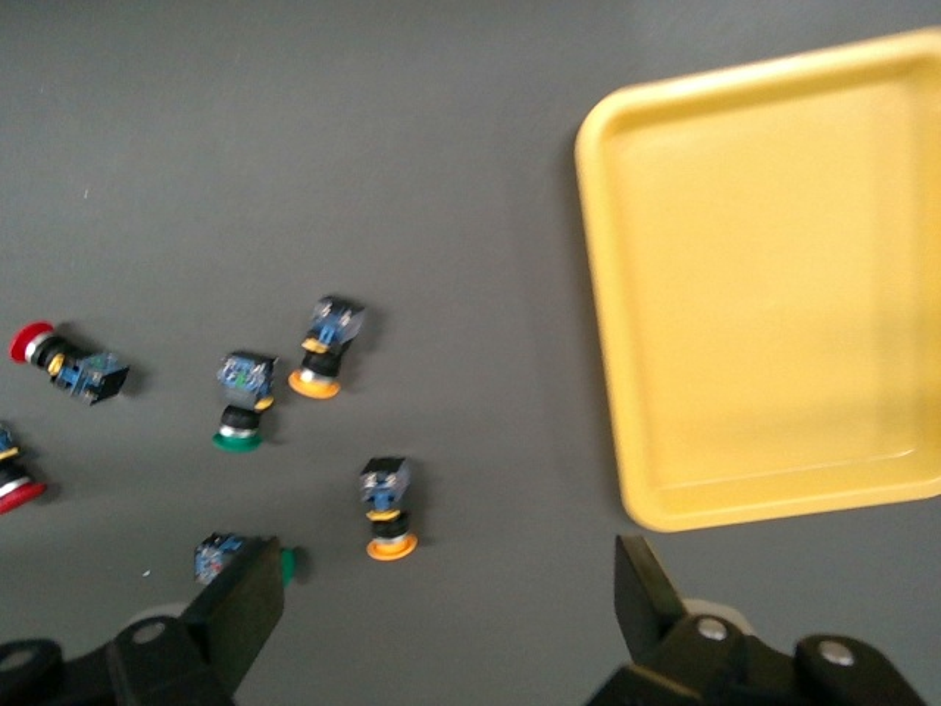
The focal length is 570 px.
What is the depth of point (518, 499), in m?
0.486
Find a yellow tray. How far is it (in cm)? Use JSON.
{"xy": [780, 278], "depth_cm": 42.8}
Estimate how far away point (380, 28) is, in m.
0.409
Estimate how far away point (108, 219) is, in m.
0.454
